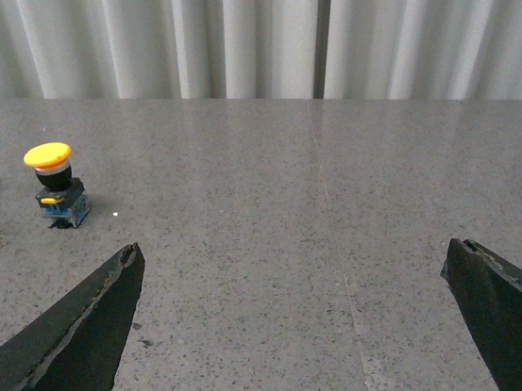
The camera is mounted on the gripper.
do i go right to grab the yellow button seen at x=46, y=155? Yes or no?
No.
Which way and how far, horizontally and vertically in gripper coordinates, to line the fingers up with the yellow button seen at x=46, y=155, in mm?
left: 191 and down: 85
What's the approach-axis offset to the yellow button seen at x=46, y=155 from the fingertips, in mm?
215
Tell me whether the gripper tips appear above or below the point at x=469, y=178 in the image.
Below.
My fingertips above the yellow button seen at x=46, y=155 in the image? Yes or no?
No.
